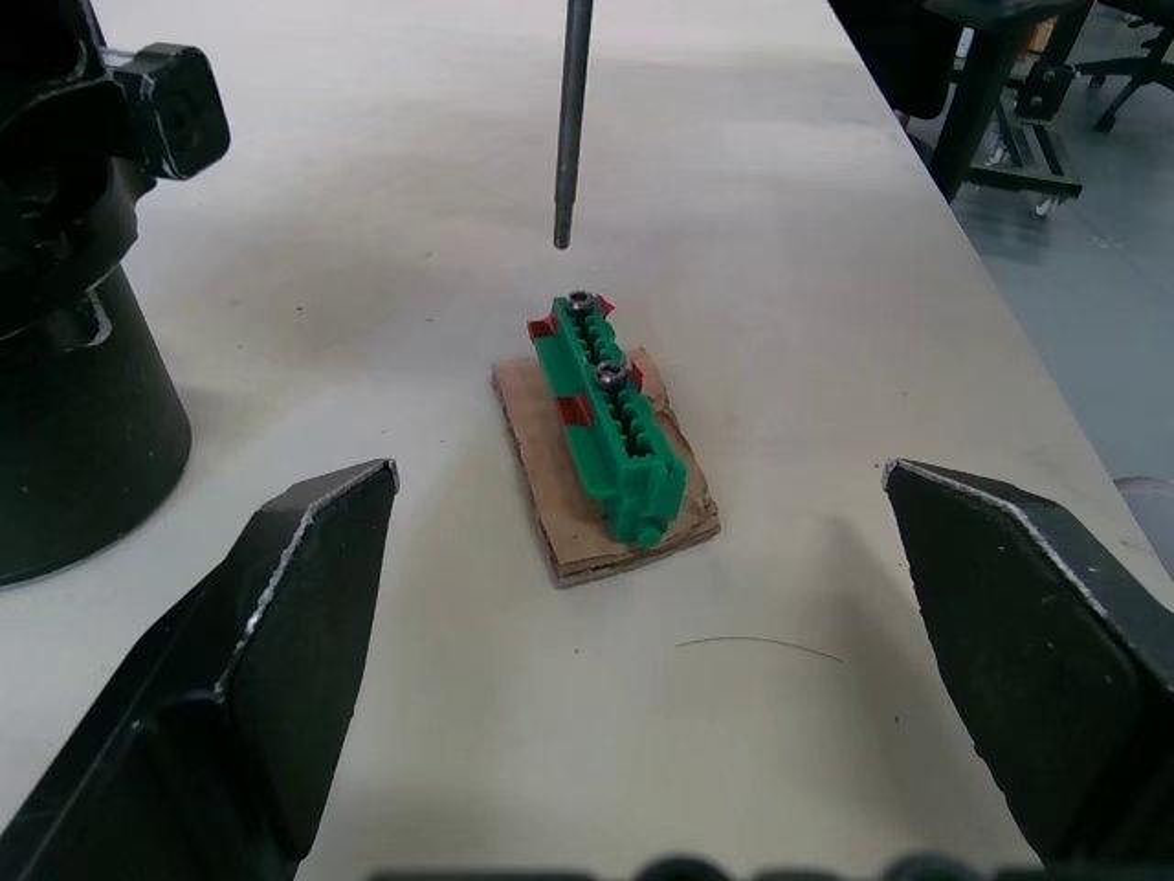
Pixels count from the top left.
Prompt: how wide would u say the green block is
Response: Around 1.4 centimeters, I'd say.

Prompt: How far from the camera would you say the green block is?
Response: 10.1 centimeters or so.

